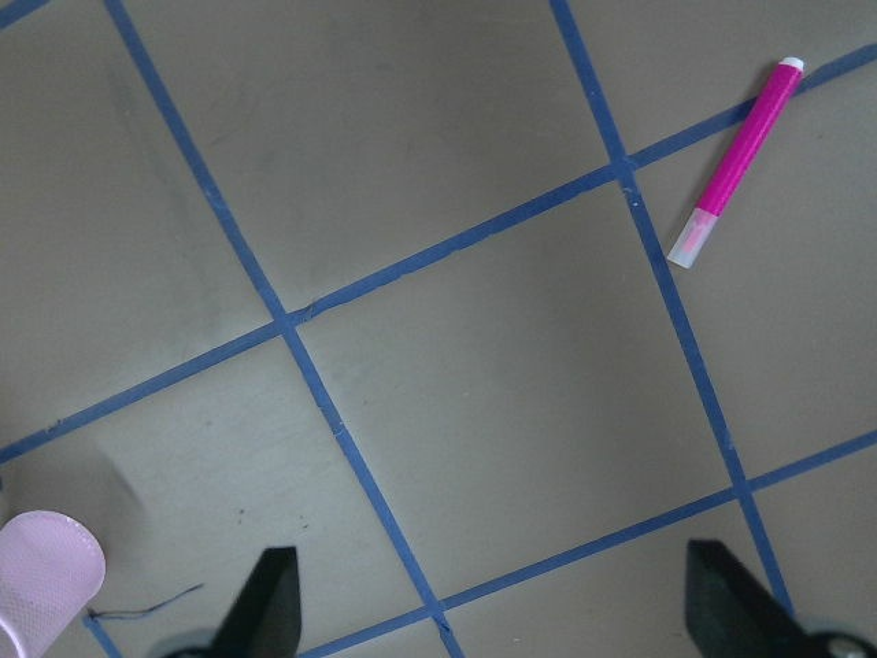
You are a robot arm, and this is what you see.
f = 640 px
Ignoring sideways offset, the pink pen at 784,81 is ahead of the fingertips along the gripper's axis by 0.23m.
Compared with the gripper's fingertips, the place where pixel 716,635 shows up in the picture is lower.
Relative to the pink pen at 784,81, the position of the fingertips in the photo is lower.
